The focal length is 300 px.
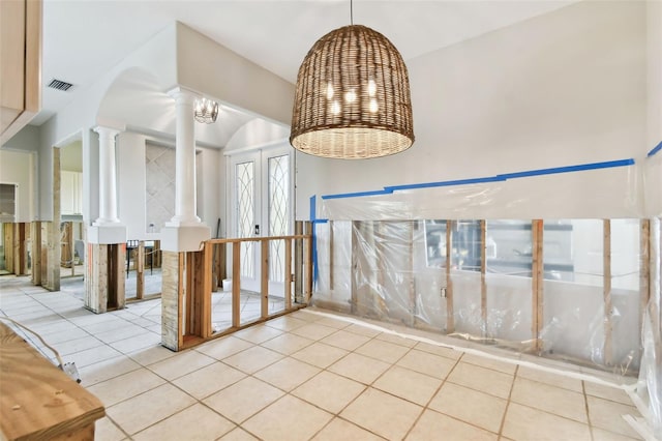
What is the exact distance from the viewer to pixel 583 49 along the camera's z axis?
246cm

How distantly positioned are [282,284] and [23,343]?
12.4 feet

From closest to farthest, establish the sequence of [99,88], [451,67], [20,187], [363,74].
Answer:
1. [363,74]
2. [451,67]
3. [99,88]
4. [20,187]

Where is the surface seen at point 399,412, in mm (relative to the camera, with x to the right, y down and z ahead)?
(429, 1196, 1885)

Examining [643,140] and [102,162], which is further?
[102,162]

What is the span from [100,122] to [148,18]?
1.85 metres

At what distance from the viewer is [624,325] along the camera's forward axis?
2.31 metres

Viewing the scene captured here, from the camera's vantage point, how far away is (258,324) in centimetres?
347

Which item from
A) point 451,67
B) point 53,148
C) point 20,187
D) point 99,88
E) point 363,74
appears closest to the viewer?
point 363,74

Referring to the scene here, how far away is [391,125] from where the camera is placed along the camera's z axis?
1.49 meters

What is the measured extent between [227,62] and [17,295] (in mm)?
4976

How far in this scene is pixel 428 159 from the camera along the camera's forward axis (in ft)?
10.5

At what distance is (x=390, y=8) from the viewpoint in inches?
102

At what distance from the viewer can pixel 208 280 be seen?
120 inches

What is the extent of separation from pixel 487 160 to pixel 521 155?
10.9 inches

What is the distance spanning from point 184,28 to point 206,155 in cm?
283

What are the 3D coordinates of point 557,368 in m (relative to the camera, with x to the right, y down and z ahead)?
(1.82, 1.19, 2.43)

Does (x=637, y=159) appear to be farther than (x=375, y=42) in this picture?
Yes

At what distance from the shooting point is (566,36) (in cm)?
252

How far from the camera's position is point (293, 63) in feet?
11.3

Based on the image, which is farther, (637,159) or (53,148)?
(53,148)

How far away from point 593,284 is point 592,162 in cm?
98

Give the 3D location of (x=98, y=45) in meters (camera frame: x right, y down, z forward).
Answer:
(-2.33, -1.76, 3.04)
